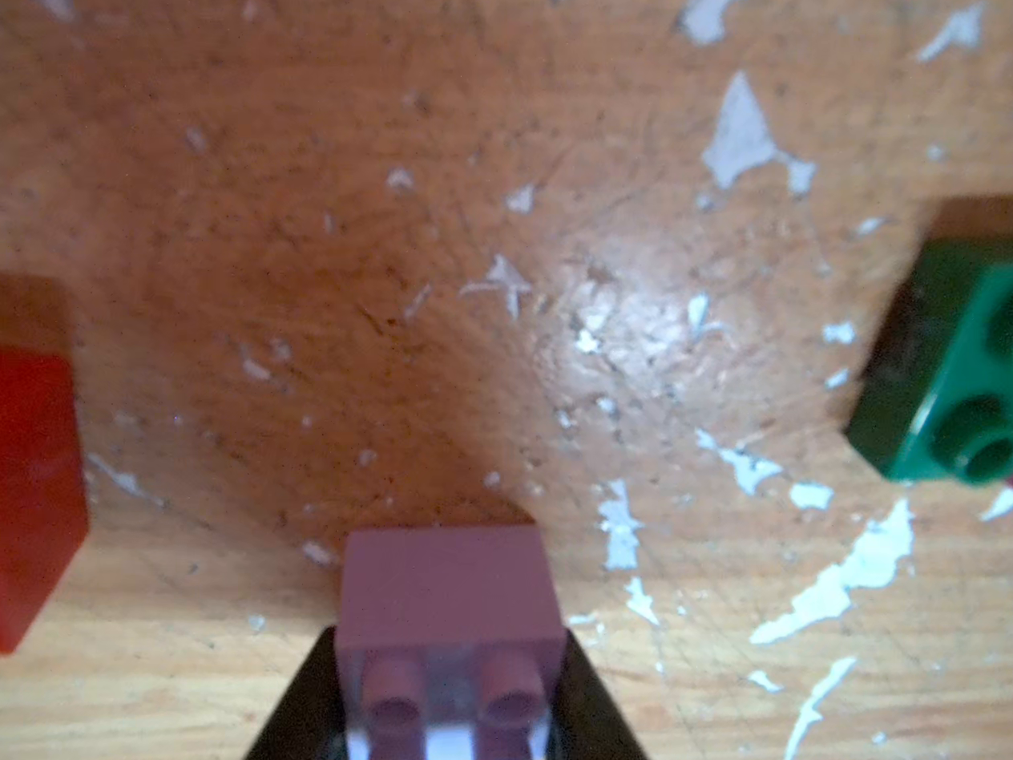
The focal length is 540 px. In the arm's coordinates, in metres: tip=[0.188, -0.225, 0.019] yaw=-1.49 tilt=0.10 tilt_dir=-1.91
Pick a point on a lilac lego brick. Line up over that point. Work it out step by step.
Lilac lego brick: pixel (449, 640)
Spot straight below the gripper: (438, 650)
Offset right in the picture ≈ 0.001 m
Offset up in the picture ≈ 0.023 m
Picture right, in the arm's axes = (cos(yaw), sin(yaw)) = (cos(-1.49), sin(-1.49)) = (0.081, -0.997)
Picture up, in the arm's axes = (-sin(yaw), cos(yaw)) = (0.997, 0.081)
Move = offset right × picture right + offset up × picture up = 0.001 × (0.081, -0.997) + 0.023 × (0.997, 0.081) = (0.023, 0.001) m
Goal = tip + move = (0.188, -0.225) + (0.023, 0.001) = (0.211, -0.224) m
Length of the move = √(0.023² + 0.001²) = 0.023 m
Lined up before moving (within 0.02 m)? 0.023 ≥ 0.02, so no
